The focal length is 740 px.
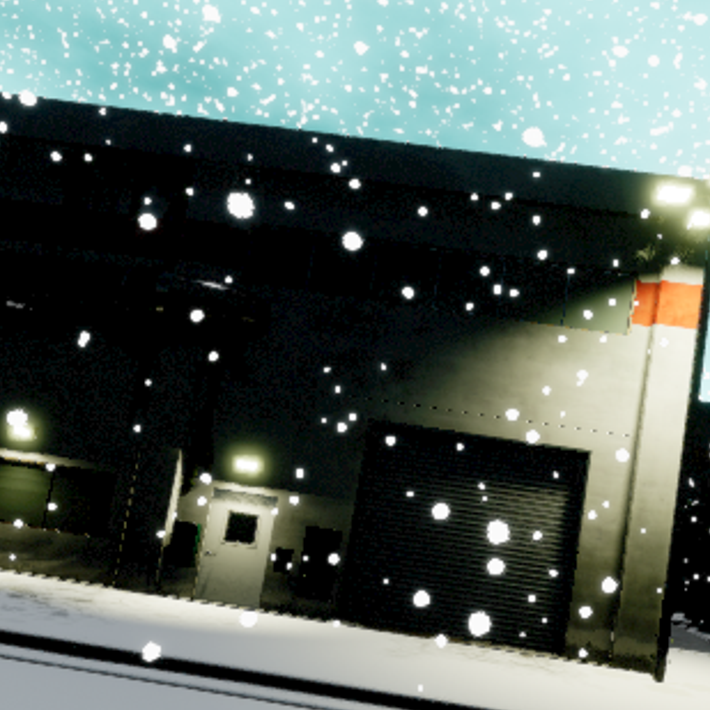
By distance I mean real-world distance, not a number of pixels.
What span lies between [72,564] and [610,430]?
12.4m

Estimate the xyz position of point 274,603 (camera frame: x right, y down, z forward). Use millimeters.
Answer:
(-1711, 5521, 16182)

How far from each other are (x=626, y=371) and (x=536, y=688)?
786 centimetres

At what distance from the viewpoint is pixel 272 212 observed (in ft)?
60.7

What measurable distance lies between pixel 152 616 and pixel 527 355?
30.5 ft

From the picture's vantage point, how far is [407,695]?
29.9 feet

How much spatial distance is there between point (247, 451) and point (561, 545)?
7409 mm

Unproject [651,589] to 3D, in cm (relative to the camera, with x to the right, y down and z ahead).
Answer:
(630, 496, 1429)

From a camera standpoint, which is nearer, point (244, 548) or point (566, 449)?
point (566, 449)

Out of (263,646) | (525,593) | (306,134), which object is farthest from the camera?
(306,134)

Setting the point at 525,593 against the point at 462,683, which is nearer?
the point at 462,683

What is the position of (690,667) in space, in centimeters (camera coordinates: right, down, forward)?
(752, 699, 1471)

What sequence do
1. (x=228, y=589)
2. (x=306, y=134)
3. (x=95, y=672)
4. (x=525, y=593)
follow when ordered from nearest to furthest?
1. (x=95, y=672)
2. (x=525, y=593)
3. (x=228, y=589)
4. (x=306, y=134)

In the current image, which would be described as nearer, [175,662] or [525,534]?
[175,662]

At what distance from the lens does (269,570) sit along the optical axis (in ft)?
53.8

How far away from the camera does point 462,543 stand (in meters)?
15.9

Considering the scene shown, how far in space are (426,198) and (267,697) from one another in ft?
39.6

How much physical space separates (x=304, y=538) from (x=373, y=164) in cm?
871

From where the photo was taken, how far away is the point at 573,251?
16739 millimetres

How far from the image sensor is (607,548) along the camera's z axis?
1490 cm

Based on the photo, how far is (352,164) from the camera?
59.4 feet

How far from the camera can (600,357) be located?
52.4ft

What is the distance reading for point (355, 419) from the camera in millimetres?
15954
